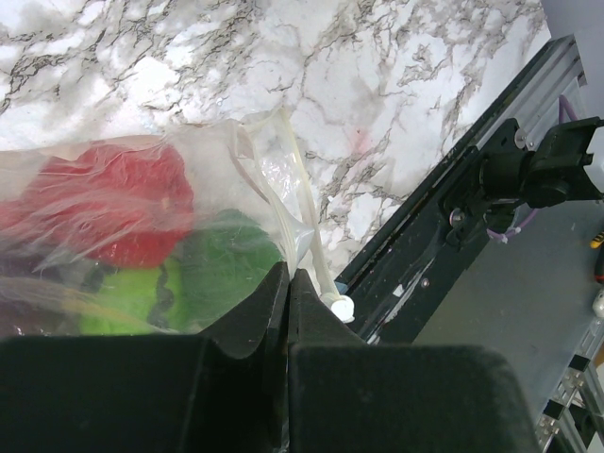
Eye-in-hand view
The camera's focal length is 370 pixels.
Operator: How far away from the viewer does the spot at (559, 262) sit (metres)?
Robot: around 0.65 metres
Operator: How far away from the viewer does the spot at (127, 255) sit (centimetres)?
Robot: around 26 centimetres
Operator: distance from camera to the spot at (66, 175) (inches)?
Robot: around 10 inches
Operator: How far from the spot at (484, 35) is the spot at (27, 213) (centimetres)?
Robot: around 56 centimetres
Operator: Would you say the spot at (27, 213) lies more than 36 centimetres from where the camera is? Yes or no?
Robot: no
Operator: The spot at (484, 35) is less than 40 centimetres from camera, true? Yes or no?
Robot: no
